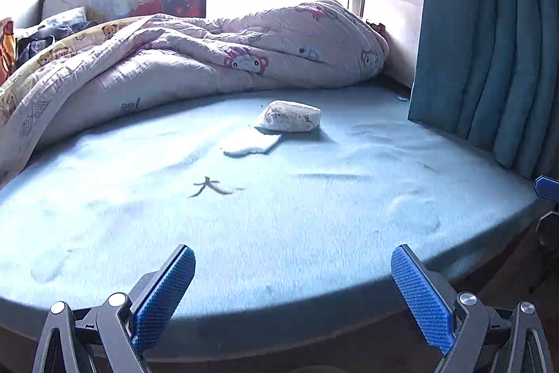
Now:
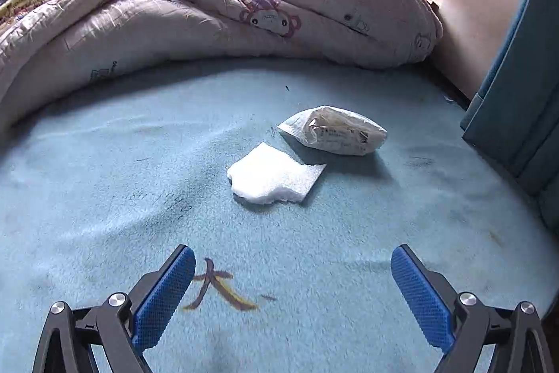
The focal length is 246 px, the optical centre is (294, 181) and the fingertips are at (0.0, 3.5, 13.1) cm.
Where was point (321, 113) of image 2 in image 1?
[275, 105]
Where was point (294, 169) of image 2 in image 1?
[260, 138]
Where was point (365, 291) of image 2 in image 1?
[303, 186]
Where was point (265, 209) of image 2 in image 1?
[242, 156]
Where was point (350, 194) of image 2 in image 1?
[298, 148]
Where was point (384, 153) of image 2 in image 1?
[327, 129]
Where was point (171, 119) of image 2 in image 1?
[181, 127]
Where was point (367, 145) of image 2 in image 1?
[310, 123]
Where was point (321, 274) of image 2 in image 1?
[274, 179]
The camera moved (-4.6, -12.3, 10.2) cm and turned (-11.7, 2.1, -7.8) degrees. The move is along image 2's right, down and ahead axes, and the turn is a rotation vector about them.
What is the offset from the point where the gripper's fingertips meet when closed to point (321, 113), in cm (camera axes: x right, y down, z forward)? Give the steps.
Match in image 1: (275, 105)
Lens distortion: small
With the camera's turn undone = (275, 105) rotated by (11.7, -2.1, 7.8) degrees = (279, 42)
Parallax in y = 42 - 113 = -71 px
Pixels from centre = 42 - 181 = -139 px
Depth = (focal length * move down - pixels from centre * move ahead) / parallax = (246 * (-12.3) - (-139) * 10.2) / (-71) = (-3025.8 - (-1417.8)) / (-71) = -1608 / (-71) = 22.6 cm
Right of the camera ~ 2.5 cm
Down from the camera ~ -6.5 cm
Offset = (right, down, depth) - fingertips = (2.5, -6.5, 22.6) - (0.0, 3.5, 13.1) = (2.5, -10.0, 9.5) cm
Between the fingers? no
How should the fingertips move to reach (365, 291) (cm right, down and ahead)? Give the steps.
Match in image 1: (303, 186)
Lens distortion: too large to triangulate
Depth by eye ~ 15.3 cm
Right of the camera ~ 4.9 cm
Down from the camera ~ 7.5 cm
Offset = (right, down, depth) - fingertips = (4.9, 7.5, 15.3) - (0.0, 3.5, 13.1) = (4.9, 4.0, 2.2) cm
Between the fingers? no
